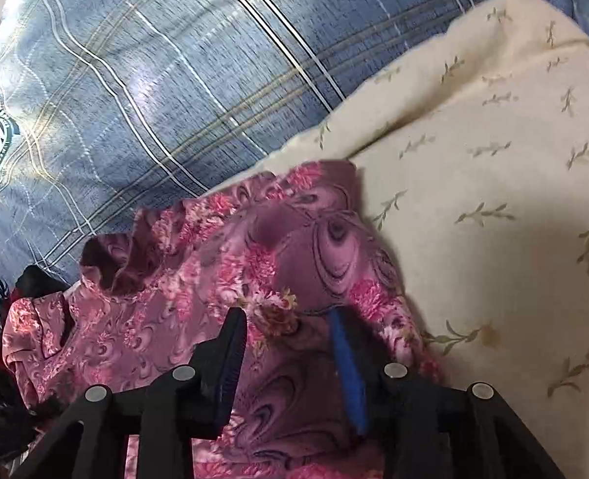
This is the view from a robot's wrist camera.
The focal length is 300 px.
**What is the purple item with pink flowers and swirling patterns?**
A piece of fabric

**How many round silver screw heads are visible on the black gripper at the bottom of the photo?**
Four

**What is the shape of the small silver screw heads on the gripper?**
The screw heads are round.

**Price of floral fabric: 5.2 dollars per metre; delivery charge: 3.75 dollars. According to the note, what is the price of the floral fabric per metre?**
5.2 dollars

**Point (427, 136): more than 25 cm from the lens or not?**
Nope.

